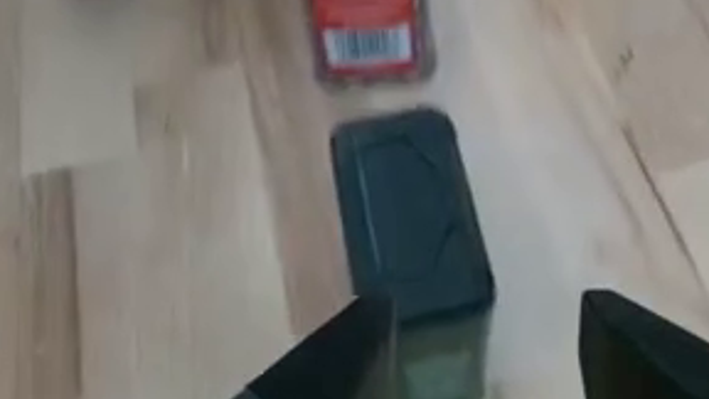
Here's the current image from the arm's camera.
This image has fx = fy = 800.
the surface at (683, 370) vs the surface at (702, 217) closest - the surface at (683, 370)
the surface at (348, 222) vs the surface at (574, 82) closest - the surface at (348, 222)
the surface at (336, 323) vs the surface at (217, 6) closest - the surface at (336, 323)
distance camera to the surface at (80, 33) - 34 cm
